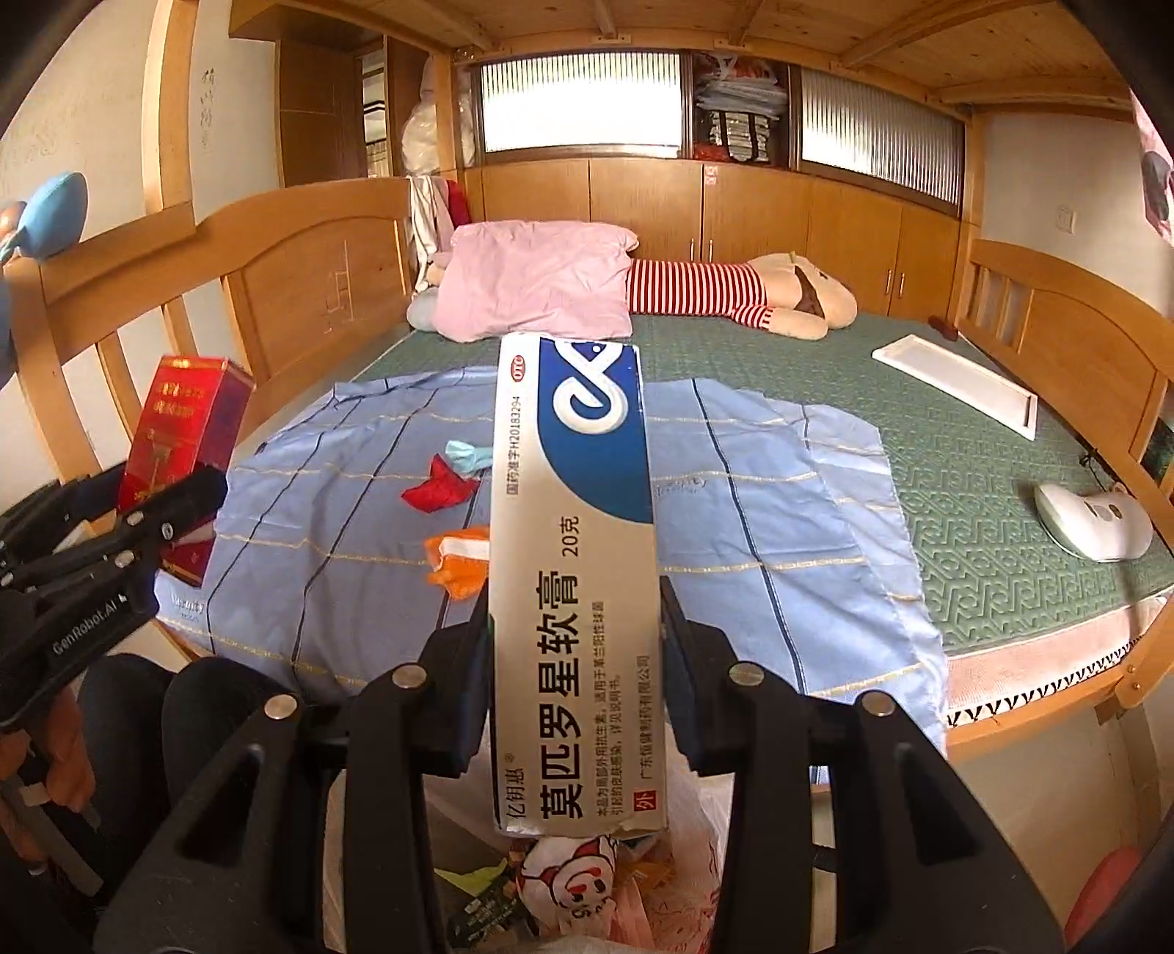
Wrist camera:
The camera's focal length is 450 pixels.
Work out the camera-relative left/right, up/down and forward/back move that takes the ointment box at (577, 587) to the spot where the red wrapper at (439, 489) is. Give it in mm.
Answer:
174 mm to the left; 11 mm up; 432 mm forward
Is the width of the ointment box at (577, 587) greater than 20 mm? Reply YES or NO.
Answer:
YES
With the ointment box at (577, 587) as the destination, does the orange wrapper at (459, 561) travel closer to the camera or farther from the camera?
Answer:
Closer
